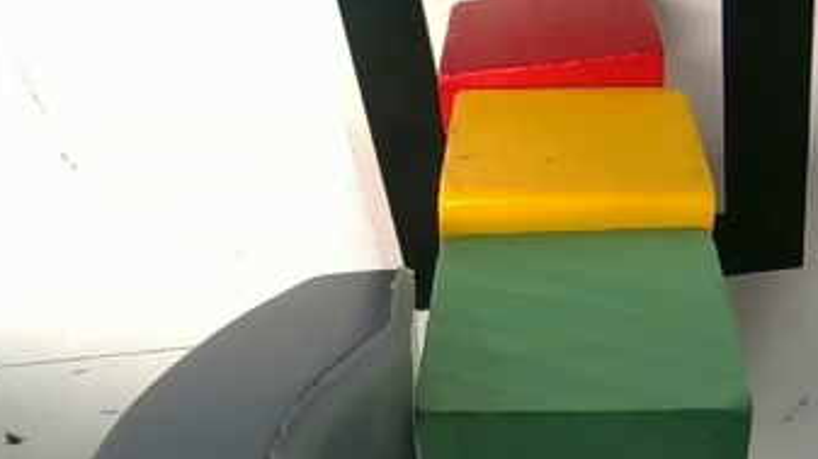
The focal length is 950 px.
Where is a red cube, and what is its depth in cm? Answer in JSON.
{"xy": [574, 37], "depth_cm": 17.5}
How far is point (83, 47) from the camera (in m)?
0.22
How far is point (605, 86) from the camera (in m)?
0.17
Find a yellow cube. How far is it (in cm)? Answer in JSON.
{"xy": [569, 159], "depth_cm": 14.7}
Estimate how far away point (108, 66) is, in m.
0.22
